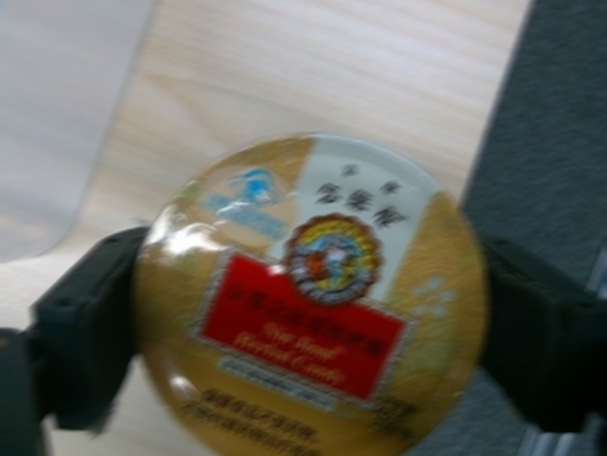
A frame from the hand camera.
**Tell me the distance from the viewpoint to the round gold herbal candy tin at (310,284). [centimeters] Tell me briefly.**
I'd say 6.9 centimeters.

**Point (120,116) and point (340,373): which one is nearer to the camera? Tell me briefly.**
It looks like point (340,373) is nearer.

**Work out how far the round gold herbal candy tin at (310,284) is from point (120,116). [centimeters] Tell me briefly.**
roughly 14.1 centimeters

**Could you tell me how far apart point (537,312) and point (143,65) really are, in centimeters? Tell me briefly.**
About 16.9 centimeters, straight-line.

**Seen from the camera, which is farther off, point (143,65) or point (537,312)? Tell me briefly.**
Point (143,65), by depth.

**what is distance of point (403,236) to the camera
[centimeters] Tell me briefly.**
About 7.0 centimeters.

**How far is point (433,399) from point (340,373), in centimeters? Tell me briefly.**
They're about 1.7 centimeters apart.

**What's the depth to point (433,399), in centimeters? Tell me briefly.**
Approximately 7.2 centimeters.

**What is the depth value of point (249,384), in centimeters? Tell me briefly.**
Roughly 6.9 centimeters.

